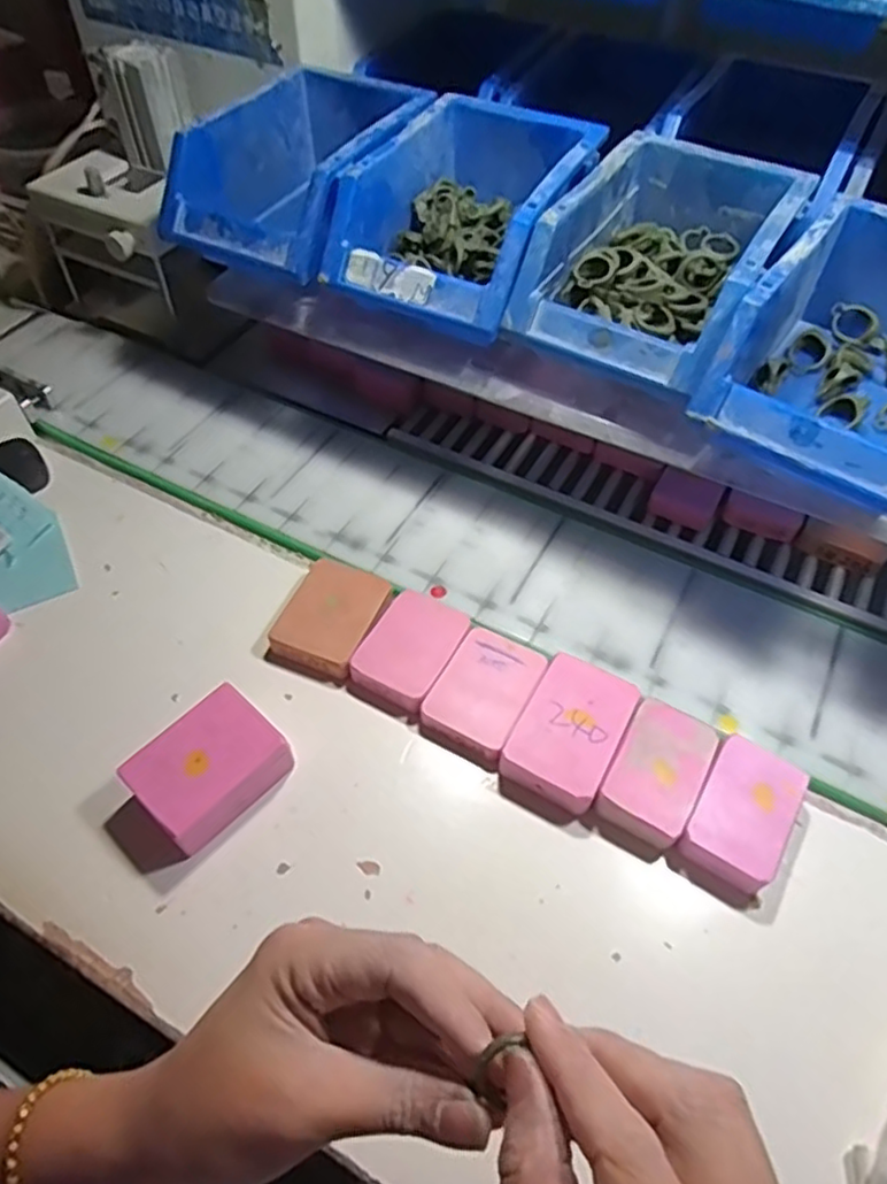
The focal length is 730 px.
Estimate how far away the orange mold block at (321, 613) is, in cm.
45.8
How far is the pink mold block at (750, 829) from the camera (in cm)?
38.6
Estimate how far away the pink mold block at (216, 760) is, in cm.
39.0
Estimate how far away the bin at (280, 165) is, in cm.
51.8
